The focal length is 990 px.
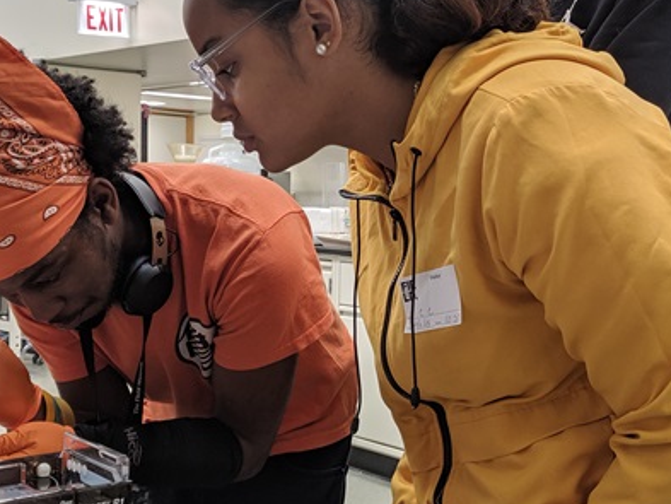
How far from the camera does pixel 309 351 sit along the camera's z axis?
1209mm

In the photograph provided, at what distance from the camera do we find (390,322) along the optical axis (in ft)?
2.91

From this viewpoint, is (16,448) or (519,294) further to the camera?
(16,448)

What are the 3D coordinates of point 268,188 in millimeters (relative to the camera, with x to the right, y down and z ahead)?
(-84, -80, 1262)

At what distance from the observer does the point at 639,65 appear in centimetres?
131

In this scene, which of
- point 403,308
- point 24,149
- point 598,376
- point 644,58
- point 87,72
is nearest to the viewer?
point 598,376

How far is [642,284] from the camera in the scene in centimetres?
67

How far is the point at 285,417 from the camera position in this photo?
1.22 meters

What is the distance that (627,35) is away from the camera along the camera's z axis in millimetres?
1313

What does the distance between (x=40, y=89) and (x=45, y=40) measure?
5443 millimetres

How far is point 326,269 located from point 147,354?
8.13 feet

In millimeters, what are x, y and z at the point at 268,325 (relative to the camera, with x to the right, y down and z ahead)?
(-74, 82, 1109)

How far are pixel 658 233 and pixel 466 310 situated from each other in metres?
0.18

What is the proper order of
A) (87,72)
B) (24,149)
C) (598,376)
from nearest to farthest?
1. (598,376)
2. (24,149)
3. (87,72)

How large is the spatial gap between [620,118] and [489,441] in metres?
0.29

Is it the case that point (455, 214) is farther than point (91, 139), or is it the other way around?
point (91, 139)

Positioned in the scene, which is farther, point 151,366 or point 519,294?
point 151,366

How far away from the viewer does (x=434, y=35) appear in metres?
0.82

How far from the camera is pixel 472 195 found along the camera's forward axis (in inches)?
29.9

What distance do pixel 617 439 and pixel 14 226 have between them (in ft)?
2.12

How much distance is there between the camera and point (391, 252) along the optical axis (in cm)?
91

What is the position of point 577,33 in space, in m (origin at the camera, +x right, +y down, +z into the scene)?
(0.21, -0.19, 0.85)

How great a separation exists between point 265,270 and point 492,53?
0.43 meters
